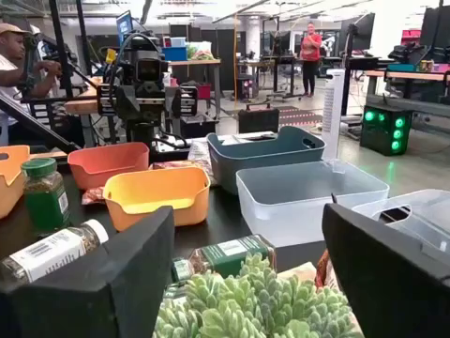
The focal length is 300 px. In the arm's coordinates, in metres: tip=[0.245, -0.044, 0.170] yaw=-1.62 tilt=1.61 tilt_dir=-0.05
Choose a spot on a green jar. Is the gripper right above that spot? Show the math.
Green jar: at (44, 192)
Going straight down, the gripper lands: below the picture
Error right in the picture ≈ -0.253 m
Error up in the picture ≈ 0.287 m
Picture right, in the arm's axes = (cos(yaw), sin(yaw)) = (cos(-1.62), sin(-1.62)) = (-0.049, -0.999)
Picture up, in the arm's axes = (-sin(yaw), cos(yaw)) = (0.999, -0.049)
Move = error right · picture right + error up · picture up = -0.253 · (-0.049, -0.999) + 0.287 · (0.999, -0.049) = (0.299, 0.239) m
Goal = tip + move = (0.245, -0.044) + (0.299, 0.239) = (0.544, 0.195) m
Length of the move = √(0.299² + 0.239²) = 0.383 m
Lined up (within 0.02 m)? 0.383 ≥ 0.02, so no
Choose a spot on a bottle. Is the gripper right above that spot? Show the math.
Bottle: at (53, 251)
Going straight down, the gripper lands: below the picture
Error right in the picture ≈ -0.192 m
Error up in the picture ≈ 0.185 m
Picture right, in the arm's axes = (cos(yaw), sin(yaw)) = (cos(-1.62), sin(-1.62)) = (-0.049, -0.999)
Picture up, in the arm's axes = (-sin(yaw), cos(yaw)) = (0.999, -0.049)
Move = error right · picture right + error up · picture up = -0.192 · (-0.049, -0.999) + 0.185 · (0.999, -0.049) = (0.194, 0.183) m
Goal = tip + move = (0.245, -0.044) + (0.194, 0.183) = (0.439, 0.139) m
Length of the move = √(0.194² + 0.183²) = 0.267 m
Lined up (within 0.02 m)? 0.267 ≥ 0.02, so no
